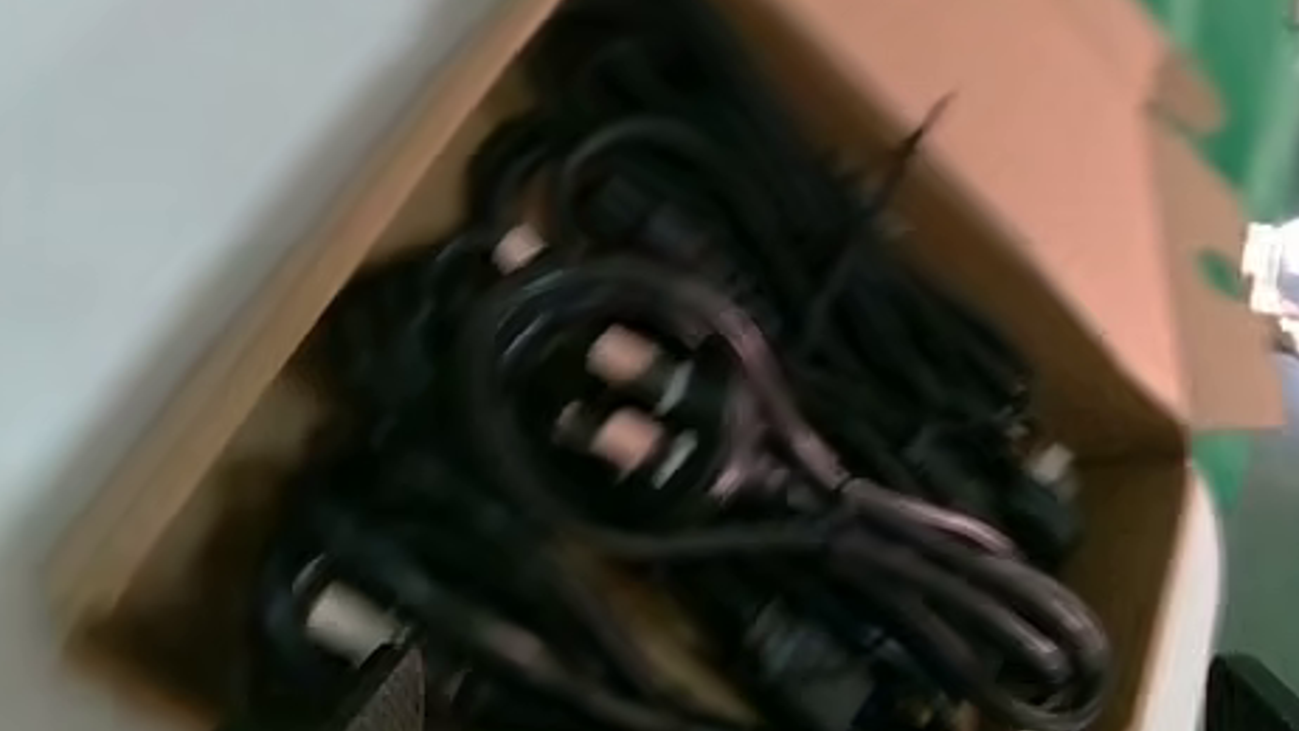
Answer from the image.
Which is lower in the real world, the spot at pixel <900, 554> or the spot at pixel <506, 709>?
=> The spot at pixel <506, 709>.
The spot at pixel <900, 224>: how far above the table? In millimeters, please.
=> 33 millimetres.
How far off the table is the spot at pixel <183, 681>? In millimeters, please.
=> 0 millimetres.
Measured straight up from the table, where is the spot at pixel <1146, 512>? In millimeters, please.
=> 44 millimetres.
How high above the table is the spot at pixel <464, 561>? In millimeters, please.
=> 39 millimetres.
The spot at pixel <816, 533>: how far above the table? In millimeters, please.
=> 52 millimetres.
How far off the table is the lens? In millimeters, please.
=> 249 millimetres.
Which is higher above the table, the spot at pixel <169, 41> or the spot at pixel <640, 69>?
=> The spot at pixel <640, 69>.
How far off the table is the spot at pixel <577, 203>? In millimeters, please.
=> 16 millimetres.
